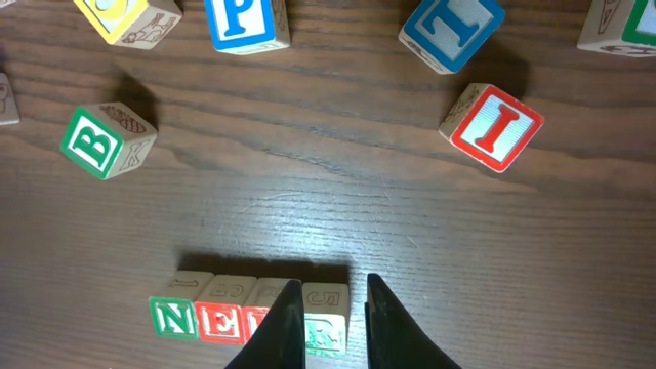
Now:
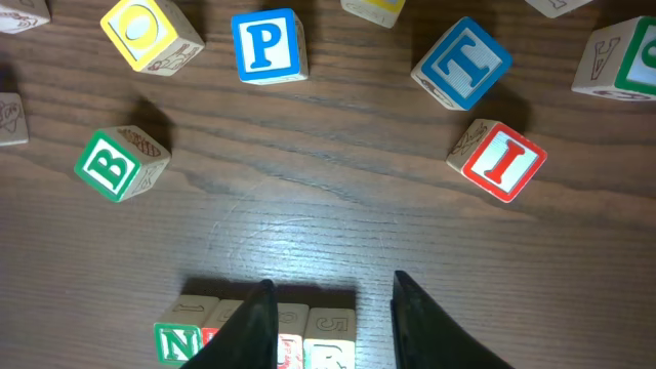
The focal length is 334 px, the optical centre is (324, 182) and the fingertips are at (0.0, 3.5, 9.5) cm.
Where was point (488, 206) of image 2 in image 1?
[484, 177]
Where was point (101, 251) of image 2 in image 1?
[99, 229]
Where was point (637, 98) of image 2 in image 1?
[650, 54]
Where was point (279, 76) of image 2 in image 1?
[254, 43]
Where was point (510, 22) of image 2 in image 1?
out of view
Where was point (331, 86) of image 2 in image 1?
[315, 53]
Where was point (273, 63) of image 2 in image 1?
[247, 29]
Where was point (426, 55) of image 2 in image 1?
[411, 14]
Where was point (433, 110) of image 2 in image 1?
[423, 75]
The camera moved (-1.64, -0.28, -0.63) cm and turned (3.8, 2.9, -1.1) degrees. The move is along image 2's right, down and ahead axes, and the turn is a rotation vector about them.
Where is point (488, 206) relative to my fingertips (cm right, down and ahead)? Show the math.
Match in image 1: (484, 177)
Lens distortion: small
With the camera's turn undone = (484, 177) rotated by (-3.8, -2.9, 1.1) degrees = (464, 202)
Parallax in x = 464 - 488 = -24 px
Pixels from centre = 464 - 324 = 140 px
Depth = (focal length * move right - pixels from centre * move ahead) / parallax = (334 * (-1.64) - 140 * (-0.63)) / (-24) = (-547.76 - (-88.2)) / (-24) = -459.56 / (-24) = 19.1 cm
Right of the camera = (x - centre x) * depth / focal length = (488 - 324) * 19.1 / 334 = 9.4 cm
Down from the camera = (y - centre y) * depth / focal length = (206 - 182) * 19.1 / 334 = 1.4 cm
Offset = (right, down, depth) - fingertips = (9.4, 1.4, 19.1) - (0.0, 3.5, 9.5) = (9.4, -2.1, 9.6) cm
If I closed now, would that point be between the fingertips? no
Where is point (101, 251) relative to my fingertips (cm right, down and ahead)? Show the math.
Match in image 1: (99, 229)
Lens distortion: small
With the camera's turn undone = (99, 229) rotated by (-3.8, -2.9, 1.1) degrees = (70, 249)
Parallax in x = 70 - 101 = -31 px
Pixels from centre = 70 - 324 = -254 px
Depth = (focal length * move right - pixels from centre * move ahead) / parallax = (334 * (-1.64) - (-254) * (-0.63)) / (-31) = (-547.76 - 160.02) / (-31) = -707.78 / (-31) = 22.8 cm
Right of the camera ~ -15.4 cm
Down from the camera ~ 4.8 cm
Offset = (right, down, depth) - fingertips = (-15.4, 4.8, 22.8) - (0.0, 3.5, 9.5) = (-15.4, 1.3, 13.3) cm
If I closed now, would that point be between the fingertips? no
